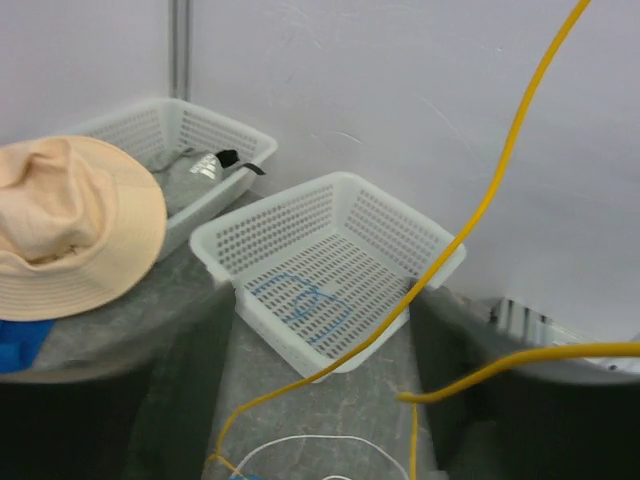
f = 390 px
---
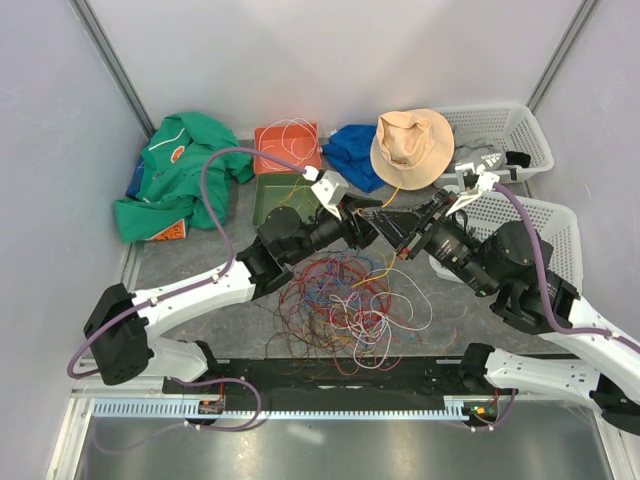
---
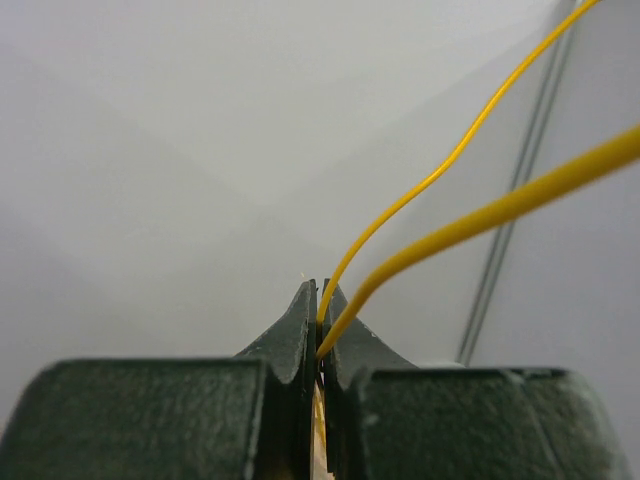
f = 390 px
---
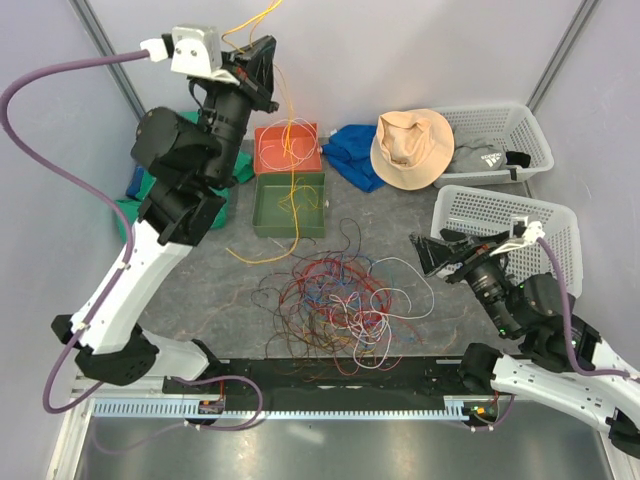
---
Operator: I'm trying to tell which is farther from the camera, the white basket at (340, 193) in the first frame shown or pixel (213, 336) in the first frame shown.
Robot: the white basket at (340, 193) in the first frame shown
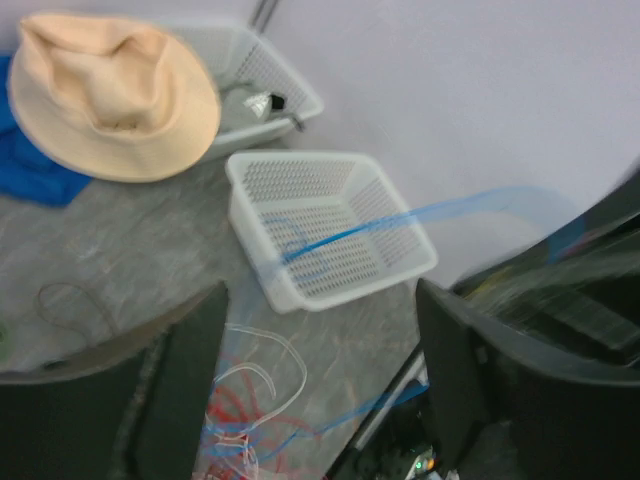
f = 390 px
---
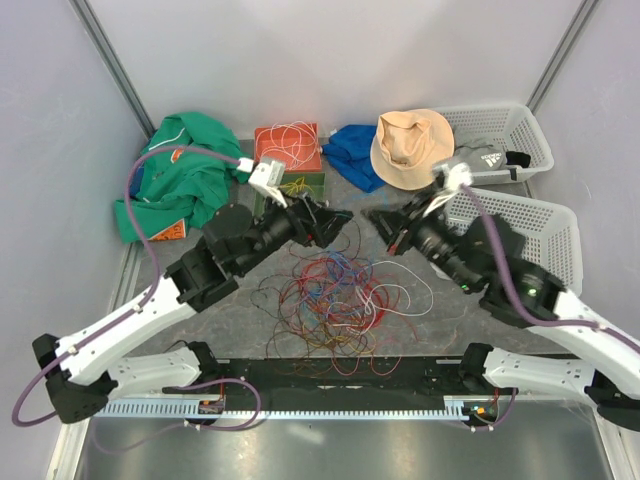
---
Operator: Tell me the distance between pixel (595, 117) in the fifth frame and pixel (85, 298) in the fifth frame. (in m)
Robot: 0.730 m
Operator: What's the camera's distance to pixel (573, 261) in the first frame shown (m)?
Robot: 0.621 m
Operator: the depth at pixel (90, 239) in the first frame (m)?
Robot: 0.431 m
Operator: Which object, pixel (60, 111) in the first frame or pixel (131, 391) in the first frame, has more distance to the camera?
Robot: pixel (60, 111) in the first frame
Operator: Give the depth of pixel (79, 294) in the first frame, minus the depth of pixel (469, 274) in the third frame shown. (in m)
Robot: -0.453 m
